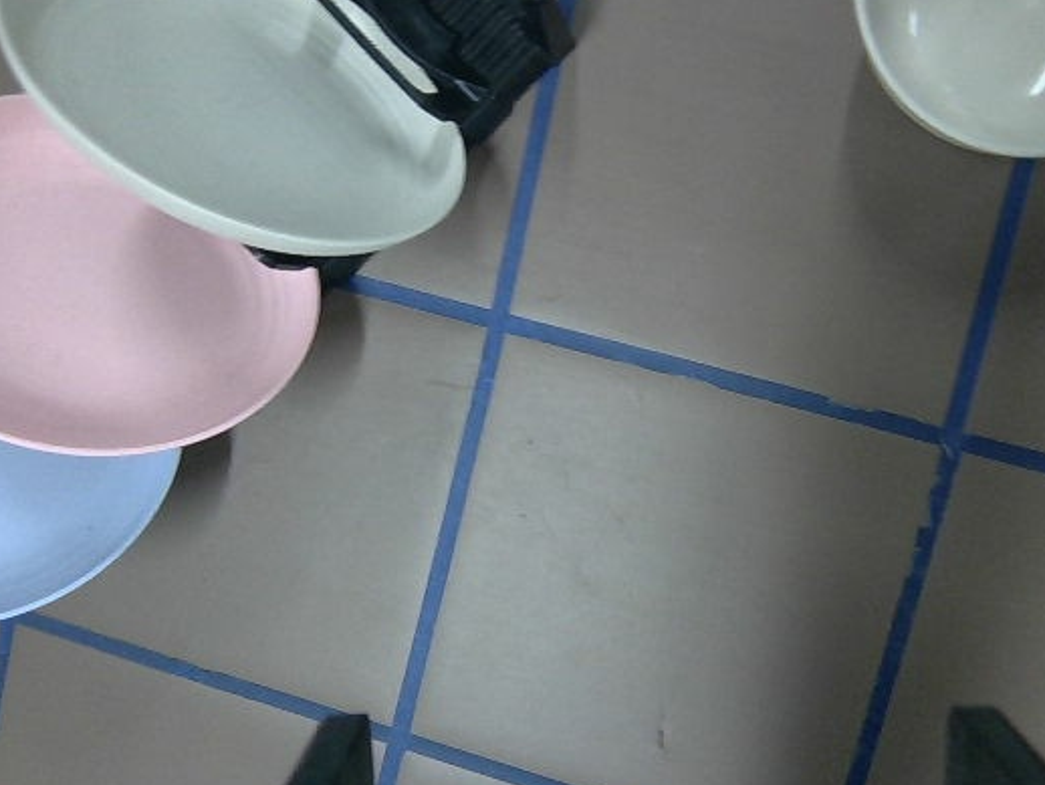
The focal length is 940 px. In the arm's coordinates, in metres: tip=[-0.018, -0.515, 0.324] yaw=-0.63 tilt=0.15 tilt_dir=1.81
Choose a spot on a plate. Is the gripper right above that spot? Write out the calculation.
Plate: pixel (168, 43)
Going straight down, the gripper lands at: (682, 491)
Offset right in the picture ~ -0.219 m
Offset up in the picture ~ 0.213 m
Picture right, in the arm's axes = (cos(yaw), sin(yaw)) = (cos(-0.63), sin(-0.63)) = (0.808, -0.589)
Picture up, in the arm's axes = (-sin(yaw), cos(yaw)) = (0.589, 0.808)
Move = offset right * picture right + offset up * picture up = -0.219 * (0.808, -0.589) + 0.213 * (0.589, 0.808) = (-0.051, 0.301) m
Target = tip + move = (-0.018, -0.515) + (-0.051, 0.301) = (-0.069, -0.214) m
Length of the move = sqrt((-0.051)**2 + 0.301**2) = 0.305 m
Lined up (within 0.02 m)? 0.305 >= 0.02, so no
